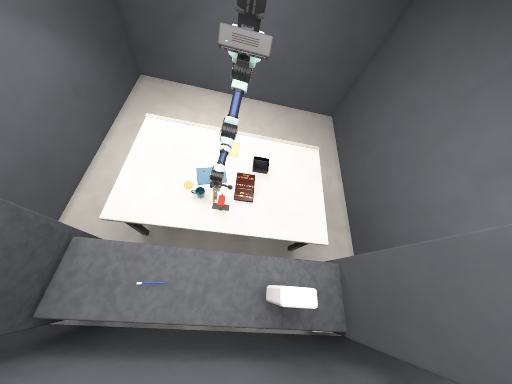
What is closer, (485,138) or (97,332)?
(485,138)

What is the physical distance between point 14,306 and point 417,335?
5.643ft

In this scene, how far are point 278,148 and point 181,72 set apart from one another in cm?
215.5

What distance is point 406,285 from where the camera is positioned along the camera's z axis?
0.828m

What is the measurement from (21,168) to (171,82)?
7.254 feet

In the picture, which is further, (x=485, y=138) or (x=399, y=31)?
(x=399, y=31)

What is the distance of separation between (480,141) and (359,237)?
1.346 metres

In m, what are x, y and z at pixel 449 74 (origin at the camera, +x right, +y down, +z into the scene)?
(1.564, -0.949, 1.519)

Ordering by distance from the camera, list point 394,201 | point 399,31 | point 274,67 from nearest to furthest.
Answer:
point 394,201
point 399,31
point 274,67

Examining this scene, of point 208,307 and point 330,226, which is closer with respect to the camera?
point 208,307

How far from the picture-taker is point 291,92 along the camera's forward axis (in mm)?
2998

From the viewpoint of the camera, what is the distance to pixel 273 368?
3.283 feet

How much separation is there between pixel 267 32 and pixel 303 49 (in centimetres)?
50.8

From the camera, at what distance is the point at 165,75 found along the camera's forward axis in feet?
9.482

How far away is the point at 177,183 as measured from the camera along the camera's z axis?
4.893ft

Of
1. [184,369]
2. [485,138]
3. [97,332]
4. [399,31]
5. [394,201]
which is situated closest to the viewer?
[184,369]

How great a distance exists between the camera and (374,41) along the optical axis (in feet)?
7.618

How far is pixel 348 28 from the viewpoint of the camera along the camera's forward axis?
7.302ft

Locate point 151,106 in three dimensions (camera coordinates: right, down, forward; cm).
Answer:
(-148.9, -121.9, 268.0)

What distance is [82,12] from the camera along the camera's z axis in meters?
1.767

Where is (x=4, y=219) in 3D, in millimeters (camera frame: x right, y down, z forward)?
(-996, 109, 744)

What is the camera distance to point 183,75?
2.871 m

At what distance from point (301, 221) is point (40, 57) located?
2.435 metres
